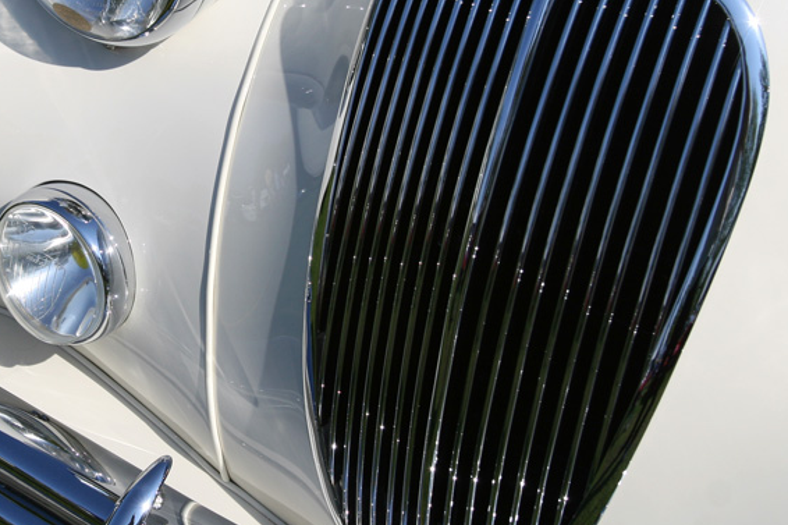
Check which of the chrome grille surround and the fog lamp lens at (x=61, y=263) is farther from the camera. the fog lamp lens
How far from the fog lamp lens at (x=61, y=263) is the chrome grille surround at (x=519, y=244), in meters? 0.50 metres
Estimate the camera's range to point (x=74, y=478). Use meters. 1.86 metres
